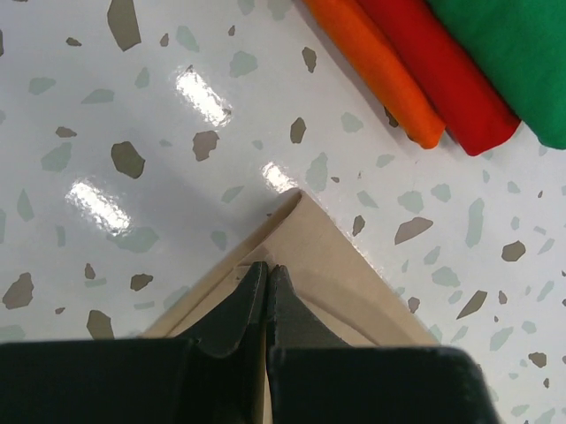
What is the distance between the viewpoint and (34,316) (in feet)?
0.580

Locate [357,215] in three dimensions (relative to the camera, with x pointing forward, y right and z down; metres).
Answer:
(0.204, 0.041, 0.001)

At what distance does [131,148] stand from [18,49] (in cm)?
6.3

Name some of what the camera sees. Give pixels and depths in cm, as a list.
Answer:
- green shirt (522, 53): 14.2 cm

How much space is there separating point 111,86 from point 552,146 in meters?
0.220

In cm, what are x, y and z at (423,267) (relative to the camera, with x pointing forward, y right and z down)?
(21.9, 8.6, 3.3)

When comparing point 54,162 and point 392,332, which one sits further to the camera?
point 392,332

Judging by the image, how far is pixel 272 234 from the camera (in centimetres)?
19.0

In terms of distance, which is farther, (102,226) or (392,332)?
(392,332)

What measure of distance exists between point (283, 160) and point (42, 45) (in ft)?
0.411

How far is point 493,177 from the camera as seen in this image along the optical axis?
0.718 ft

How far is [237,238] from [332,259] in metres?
0.056

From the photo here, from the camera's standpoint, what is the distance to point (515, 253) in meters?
0.232

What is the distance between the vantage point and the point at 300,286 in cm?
19.9

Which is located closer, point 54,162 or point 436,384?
point 436,384

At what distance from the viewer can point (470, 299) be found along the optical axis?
0.757 feet

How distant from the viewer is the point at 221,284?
19.3 cm

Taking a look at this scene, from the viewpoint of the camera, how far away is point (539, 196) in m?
0.229
